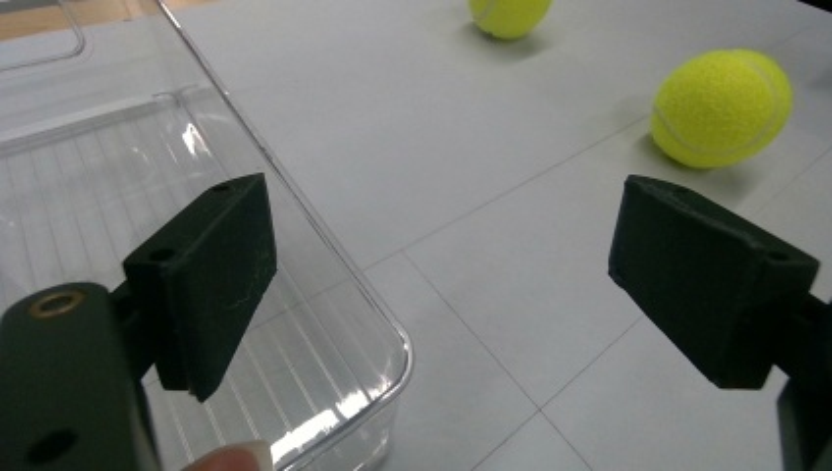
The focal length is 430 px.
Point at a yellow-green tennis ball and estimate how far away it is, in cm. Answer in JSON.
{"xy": [723, 97], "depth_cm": 22.1}
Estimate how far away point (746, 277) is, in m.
0.067
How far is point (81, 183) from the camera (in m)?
0.219
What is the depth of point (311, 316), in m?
0.177
